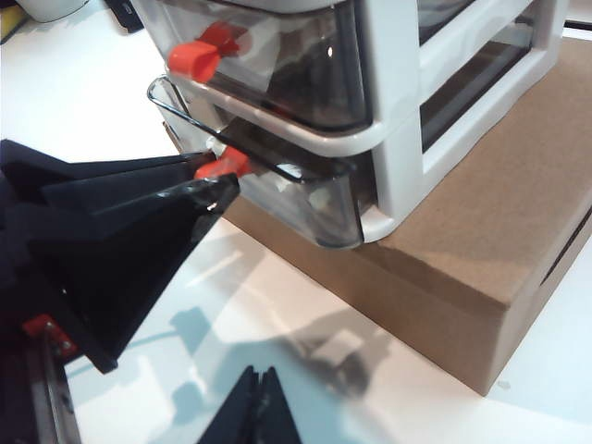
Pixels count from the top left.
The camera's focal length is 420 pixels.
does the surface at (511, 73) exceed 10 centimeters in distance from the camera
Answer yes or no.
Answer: yes
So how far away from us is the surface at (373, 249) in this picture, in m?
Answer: 0.185 meters
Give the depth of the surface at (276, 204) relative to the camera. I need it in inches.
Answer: 7.4 inches
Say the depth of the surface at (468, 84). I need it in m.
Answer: 0.197 meters
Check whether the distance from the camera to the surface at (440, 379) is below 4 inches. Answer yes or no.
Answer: no
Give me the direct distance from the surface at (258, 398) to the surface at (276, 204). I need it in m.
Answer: 0.105 meters
